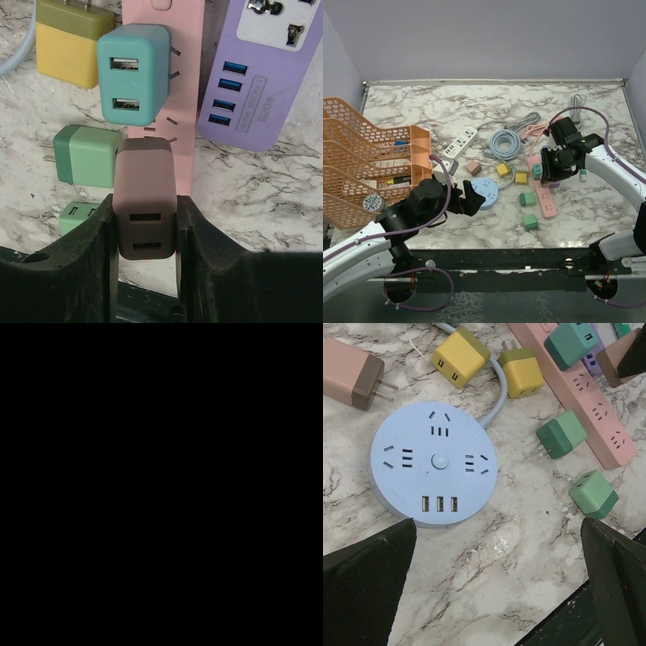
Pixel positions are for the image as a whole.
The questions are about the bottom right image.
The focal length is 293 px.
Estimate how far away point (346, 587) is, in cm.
8.5
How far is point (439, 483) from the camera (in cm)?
24.3
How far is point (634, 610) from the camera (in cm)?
8.8
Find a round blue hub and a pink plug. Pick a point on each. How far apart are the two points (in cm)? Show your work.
Round blue hub: pixel (434, 463), depth ≈ 24.4 cm
Pink plug: pixel (346, 381), depth ≈ 22.6 cm
Gap across the image ≈ 9.0 cm
Depth gap = 24.4 − 22.6 = 1.8 cm
Total distance = √(gap across the image² + depth gap²) = √(9.0² + 1.8²) = 9.2 cm
